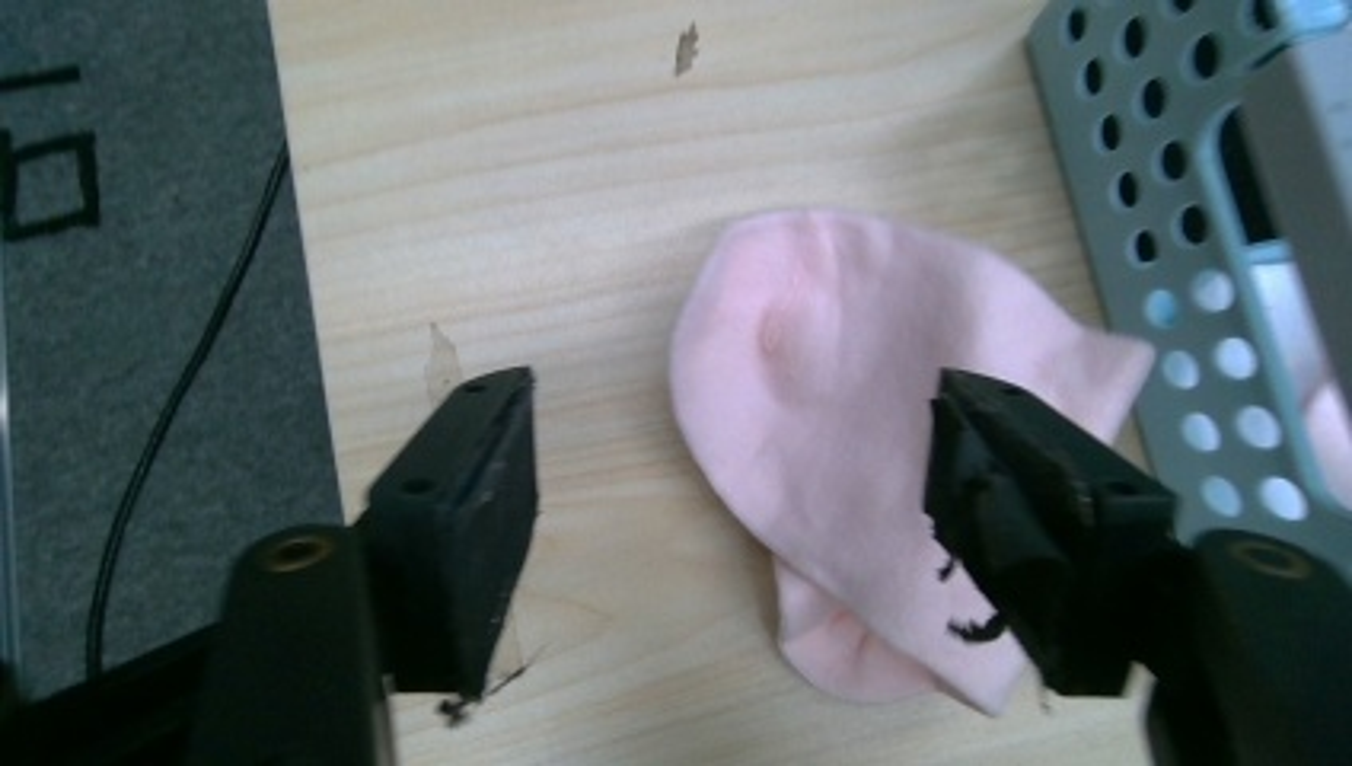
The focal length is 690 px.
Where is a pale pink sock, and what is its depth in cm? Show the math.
Location: (843, 301)
Endpoints: (783, 651), (957, 242)
Size in the image = sqrt((957 - 783)^2 + (651 - 242)^2) = 444 px
Actual size ≈ 10.6 cm
Distance = focal length * actual size / size in the image = 690 * 10.6 / 444 = 16.5 cm
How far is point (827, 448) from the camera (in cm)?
16.8
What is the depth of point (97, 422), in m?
0.802
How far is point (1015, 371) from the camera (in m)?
0.150
